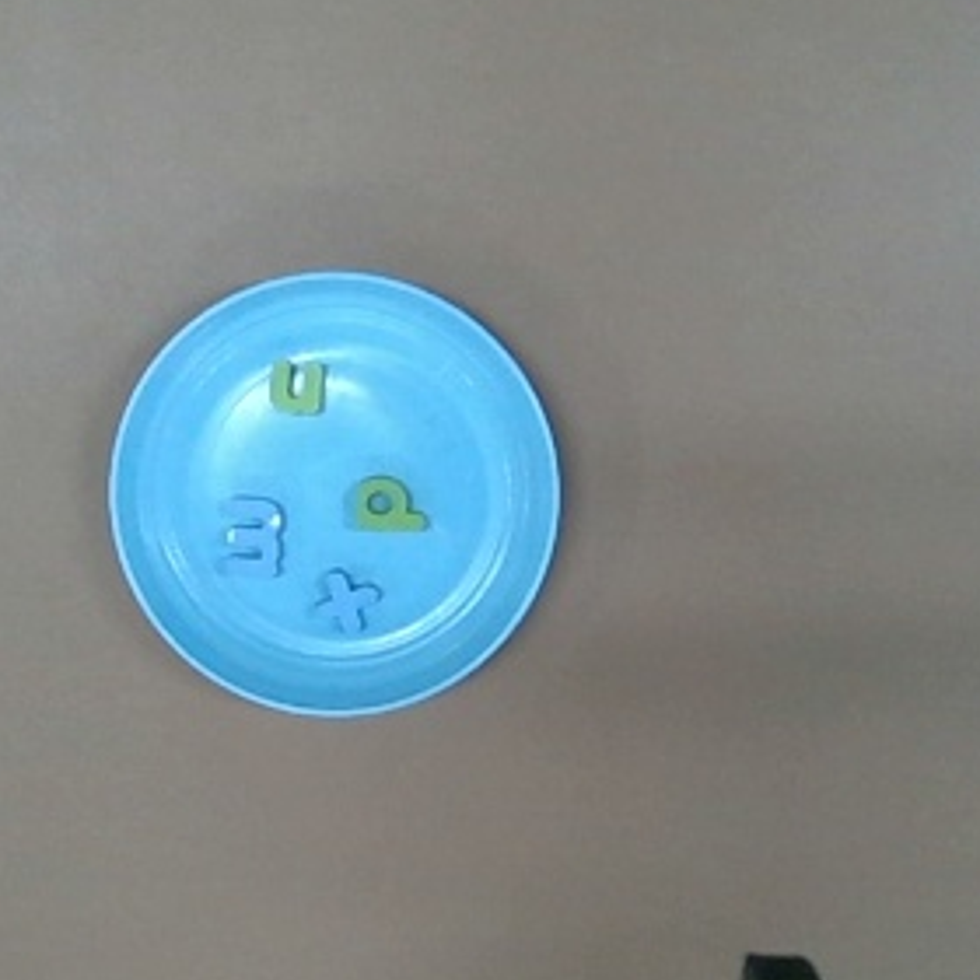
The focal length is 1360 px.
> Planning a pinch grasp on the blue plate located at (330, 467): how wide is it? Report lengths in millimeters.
199 mm
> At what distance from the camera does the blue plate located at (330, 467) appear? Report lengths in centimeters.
62.3 cm
